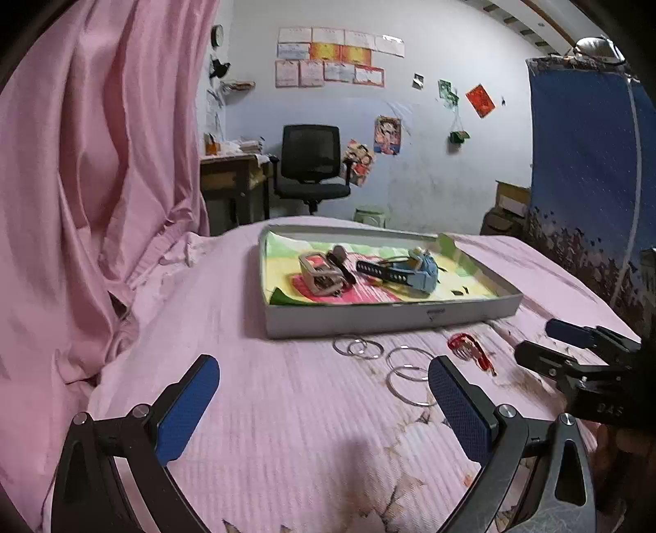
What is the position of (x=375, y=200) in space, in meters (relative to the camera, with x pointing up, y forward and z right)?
(0.769, 2.149, 0.462)

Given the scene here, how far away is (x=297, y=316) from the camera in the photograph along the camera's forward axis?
0.200 meters

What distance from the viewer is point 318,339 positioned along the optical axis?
21.3cm

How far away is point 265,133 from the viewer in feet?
5.761

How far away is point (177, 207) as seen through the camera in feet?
2.518

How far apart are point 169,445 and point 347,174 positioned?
1.841 m

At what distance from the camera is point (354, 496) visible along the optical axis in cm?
9.1

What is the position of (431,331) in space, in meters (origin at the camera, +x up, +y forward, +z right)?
(-0.046, 0.238, 0.109)

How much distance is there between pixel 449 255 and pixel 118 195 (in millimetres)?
649

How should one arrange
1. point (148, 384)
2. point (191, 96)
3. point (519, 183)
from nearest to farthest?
point (148, 384)
point (191, 96)
point (519, 183)

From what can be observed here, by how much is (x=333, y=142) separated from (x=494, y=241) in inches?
60.01

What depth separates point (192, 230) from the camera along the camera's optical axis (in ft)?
2.824

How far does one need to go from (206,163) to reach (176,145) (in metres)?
0.165

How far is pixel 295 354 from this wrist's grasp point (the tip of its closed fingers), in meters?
0.068

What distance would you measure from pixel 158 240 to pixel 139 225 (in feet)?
0.287

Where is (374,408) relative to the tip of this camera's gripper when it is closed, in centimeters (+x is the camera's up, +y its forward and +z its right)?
(-4.2, 1.3, 3.2)

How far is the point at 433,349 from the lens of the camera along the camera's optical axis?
0.208m

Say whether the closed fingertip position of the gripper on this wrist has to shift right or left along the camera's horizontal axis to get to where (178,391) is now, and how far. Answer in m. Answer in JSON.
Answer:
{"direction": "left", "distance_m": 0.052}

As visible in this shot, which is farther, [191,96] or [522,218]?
[522,218]

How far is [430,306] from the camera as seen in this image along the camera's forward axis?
226 millimetres

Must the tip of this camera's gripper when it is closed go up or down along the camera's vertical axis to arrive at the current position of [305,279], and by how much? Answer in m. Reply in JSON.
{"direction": "up", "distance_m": 0.043}

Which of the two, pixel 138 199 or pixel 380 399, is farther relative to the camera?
pixel 138 199

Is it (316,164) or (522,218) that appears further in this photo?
(316,164)

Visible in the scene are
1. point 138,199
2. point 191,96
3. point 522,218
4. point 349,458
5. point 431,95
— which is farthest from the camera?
point 431,95

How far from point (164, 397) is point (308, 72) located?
7.652 ft

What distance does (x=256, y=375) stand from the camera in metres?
0.167

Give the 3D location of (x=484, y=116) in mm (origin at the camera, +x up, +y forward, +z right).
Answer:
(1766, 1785, 1669)
